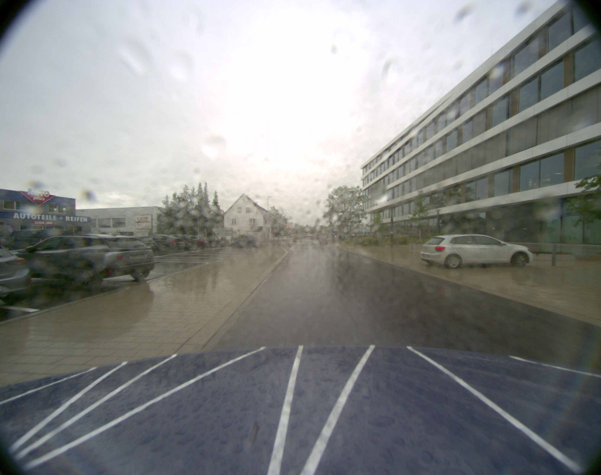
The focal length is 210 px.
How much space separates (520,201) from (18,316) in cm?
3537

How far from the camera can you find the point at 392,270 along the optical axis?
970 centimetres

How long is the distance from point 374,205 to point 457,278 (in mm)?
62070

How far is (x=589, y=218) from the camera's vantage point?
39.0 ft

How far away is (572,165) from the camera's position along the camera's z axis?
18819 millimetres

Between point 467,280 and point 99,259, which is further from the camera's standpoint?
point 467,280

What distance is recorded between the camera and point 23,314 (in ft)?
14.5

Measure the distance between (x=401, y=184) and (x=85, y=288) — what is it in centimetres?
5513

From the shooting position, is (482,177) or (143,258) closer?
(143,258)

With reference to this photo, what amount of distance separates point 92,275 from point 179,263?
6.99m

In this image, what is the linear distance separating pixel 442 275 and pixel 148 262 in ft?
35.5

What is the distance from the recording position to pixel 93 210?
69999 millimetres

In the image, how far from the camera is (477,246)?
862 cm

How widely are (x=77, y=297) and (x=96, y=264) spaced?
993 millimetres

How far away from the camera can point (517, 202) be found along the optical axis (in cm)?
2317

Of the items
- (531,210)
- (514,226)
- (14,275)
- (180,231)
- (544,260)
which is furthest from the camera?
(180,231)

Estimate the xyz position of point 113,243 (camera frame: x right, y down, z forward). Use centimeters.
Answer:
(-556, 9, 624)

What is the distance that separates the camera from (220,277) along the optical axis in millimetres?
8857

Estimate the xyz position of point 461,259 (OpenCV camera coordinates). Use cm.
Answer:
(650, 79, 859)

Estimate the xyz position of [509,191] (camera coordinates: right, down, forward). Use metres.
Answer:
(24.13, -5.63, 24.54)

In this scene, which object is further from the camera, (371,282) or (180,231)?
(180,231)

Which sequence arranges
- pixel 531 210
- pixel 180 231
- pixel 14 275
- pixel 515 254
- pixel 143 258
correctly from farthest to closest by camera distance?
pixel 180 231, pixel 531 210, pixel 515 254, pixel 143 258, pixel 14 275

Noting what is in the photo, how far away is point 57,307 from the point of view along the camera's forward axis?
15.9 ft
